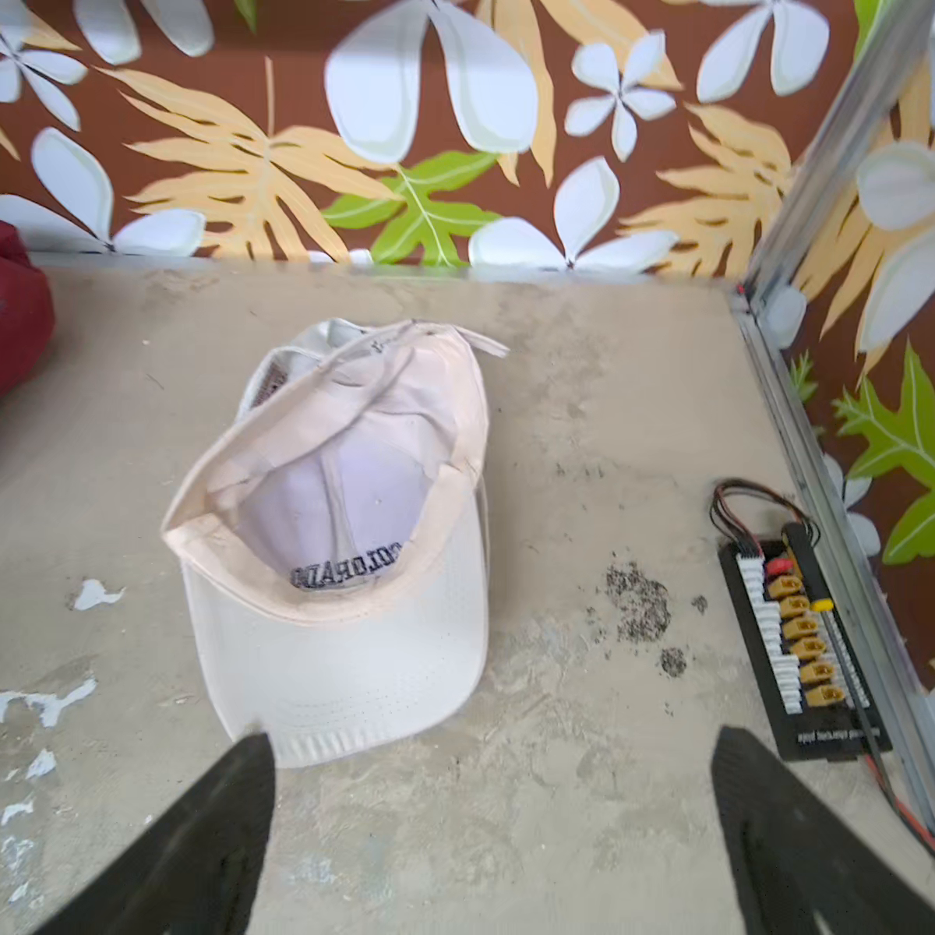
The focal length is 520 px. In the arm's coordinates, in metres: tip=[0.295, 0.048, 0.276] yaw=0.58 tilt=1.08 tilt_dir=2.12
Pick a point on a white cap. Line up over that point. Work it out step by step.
White cap: pixel (319, 527)
Going straight down, the gripper lands at: (467, 833)
Error right in the picture ≈ -0.116 m
Error up in the picture ≈ 0.174 m
Picture right, in the arm's axes = (cos(yaw), sin(yaw)) = (cos(0.58), sin(0.58)) = (0.836, 0.548)
Picture up, in the arm's axes = (-sin(yaw), cos(yaw)) = (-0.548, 0.836)
Move = error right * picture right + error up * picture up = -0.116 * (0.836, 0.548) + 0.174 * (-0.548, 0.836) = (-0.192, 0.082) m
Goal = tip + move = (0.295, 0.048) + (-0.192, 0.082) = (0.103, 0.130) m
Distance to move = sqrt((-0.192)^2 + 0.082^2) = 0.209 m
Lined up before moving (within 0.02 m)? 0.209 >= 0.02, so no
